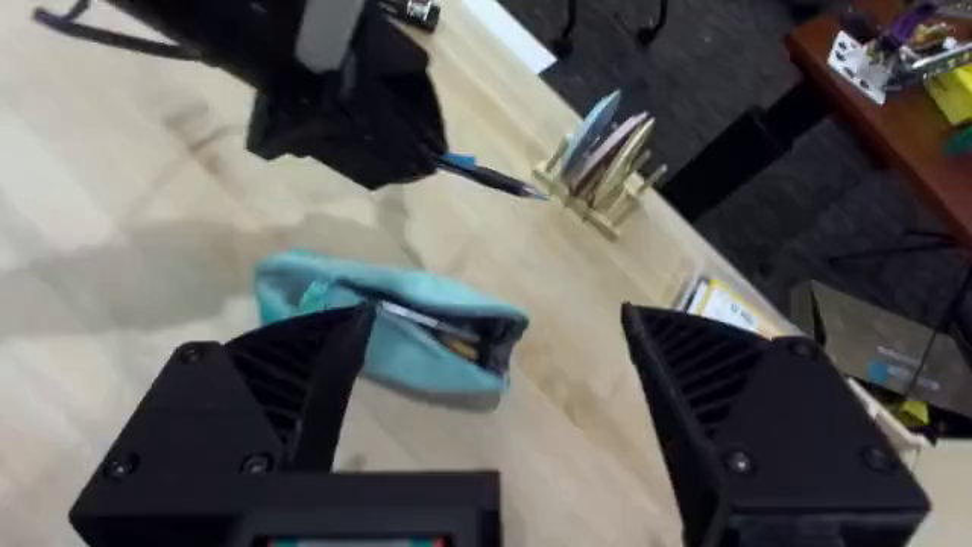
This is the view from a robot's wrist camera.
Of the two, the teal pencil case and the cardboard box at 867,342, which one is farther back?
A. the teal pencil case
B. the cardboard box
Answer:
B
